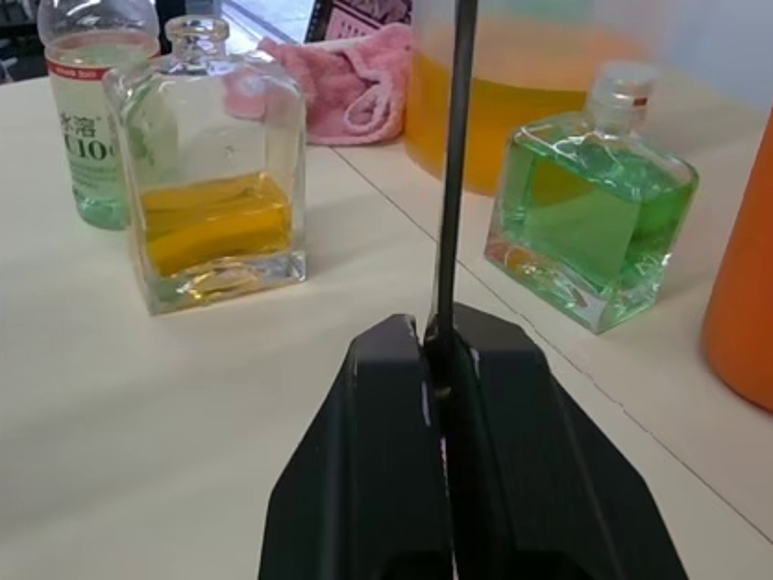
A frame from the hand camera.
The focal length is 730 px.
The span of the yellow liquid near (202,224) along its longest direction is 7.5 cm.
